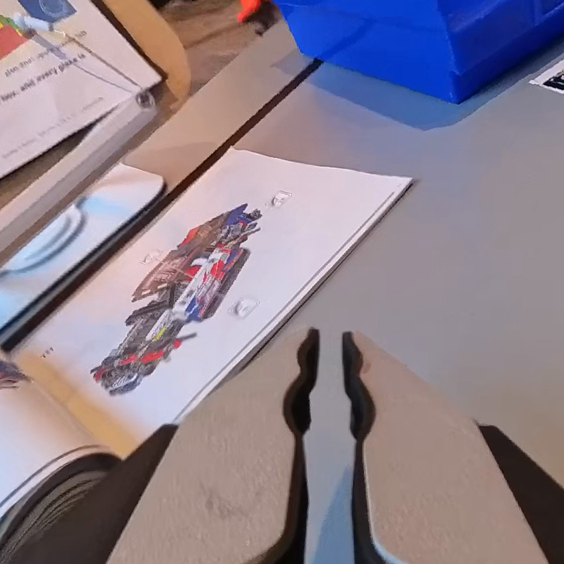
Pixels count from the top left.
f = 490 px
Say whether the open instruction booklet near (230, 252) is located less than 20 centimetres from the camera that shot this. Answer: Nope.
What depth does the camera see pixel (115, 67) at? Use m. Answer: About 0.419 metres.
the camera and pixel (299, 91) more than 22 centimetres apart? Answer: Yep.
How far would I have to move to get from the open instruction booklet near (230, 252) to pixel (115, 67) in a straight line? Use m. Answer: About 0.175 metres.
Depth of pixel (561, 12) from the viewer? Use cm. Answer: About 34.5 centimetres.
